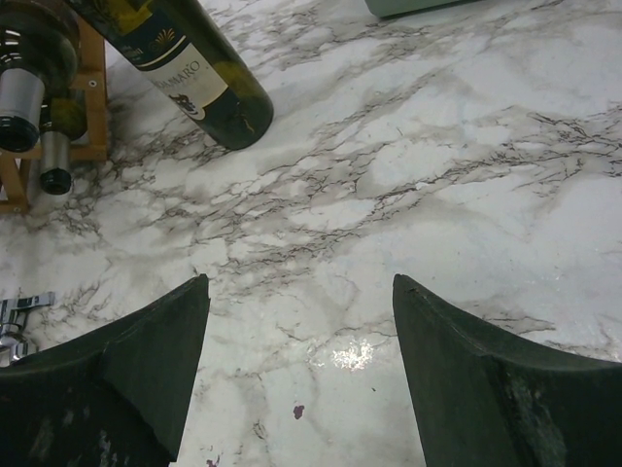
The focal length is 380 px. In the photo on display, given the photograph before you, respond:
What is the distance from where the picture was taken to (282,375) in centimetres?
27.9

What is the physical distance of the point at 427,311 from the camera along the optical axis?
0.10 metres

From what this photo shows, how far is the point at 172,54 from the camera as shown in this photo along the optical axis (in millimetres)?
291

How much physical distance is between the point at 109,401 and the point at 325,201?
259 mm

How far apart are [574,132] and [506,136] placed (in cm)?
4.2

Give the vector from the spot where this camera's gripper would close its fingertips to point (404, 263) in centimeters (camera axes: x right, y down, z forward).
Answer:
(7.1, 0.0, 12.5)

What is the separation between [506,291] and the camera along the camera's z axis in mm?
239

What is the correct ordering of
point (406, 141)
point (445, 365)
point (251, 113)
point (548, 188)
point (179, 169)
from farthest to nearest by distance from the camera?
point (179, 169)
point (251, 113)
point (406, 141)
point (548, 188)
point (445, 365)

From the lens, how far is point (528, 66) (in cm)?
29.5

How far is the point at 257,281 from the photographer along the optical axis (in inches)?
12.67

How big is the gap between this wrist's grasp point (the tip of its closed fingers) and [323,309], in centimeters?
14.2

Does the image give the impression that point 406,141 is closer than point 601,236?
No

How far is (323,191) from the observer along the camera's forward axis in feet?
1.08

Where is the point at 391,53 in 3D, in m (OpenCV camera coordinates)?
(0.074, -0.175, 0.361)

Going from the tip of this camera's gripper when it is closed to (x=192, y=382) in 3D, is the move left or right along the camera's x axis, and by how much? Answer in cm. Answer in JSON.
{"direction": "left", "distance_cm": 3.5}

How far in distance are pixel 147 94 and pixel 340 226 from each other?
0.38m

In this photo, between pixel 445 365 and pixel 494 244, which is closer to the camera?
pixel 445 365

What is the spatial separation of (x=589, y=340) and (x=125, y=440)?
234mm

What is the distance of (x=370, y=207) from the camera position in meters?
0.30

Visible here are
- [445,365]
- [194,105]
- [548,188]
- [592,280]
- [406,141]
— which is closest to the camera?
[445,365]

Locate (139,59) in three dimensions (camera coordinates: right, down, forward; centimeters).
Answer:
(-13.5, -13.6, 29.2)

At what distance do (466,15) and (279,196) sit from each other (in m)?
0.24

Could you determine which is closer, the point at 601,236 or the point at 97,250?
the point at 601,236

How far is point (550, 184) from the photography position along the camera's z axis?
25.3 centimetres

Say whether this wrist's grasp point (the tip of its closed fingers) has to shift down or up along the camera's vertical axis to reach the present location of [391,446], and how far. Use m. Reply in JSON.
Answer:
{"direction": "down", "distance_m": 0.109}

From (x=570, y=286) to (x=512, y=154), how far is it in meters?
0.10

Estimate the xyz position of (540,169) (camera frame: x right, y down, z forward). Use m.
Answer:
(0.156, -0.046, 0.259)
